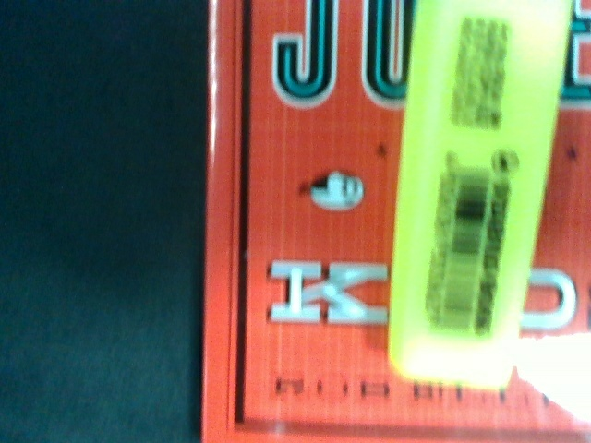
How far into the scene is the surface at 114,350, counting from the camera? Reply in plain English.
The depth of the surface at 114,350 is 12.3 centimeters.
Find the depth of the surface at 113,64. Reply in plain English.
The camera sees the surface at 113,64 at a depth of 12.2 centimeters.
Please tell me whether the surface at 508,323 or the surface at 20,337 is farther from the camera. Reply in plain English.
Looking at the surface at 508,323 and the surface at 20,337, the one further back is the surface at 20,337.
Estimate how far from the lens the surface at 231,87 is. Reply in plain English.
From the lens, the surface at 231,87 is about 11.2 centimeters away.
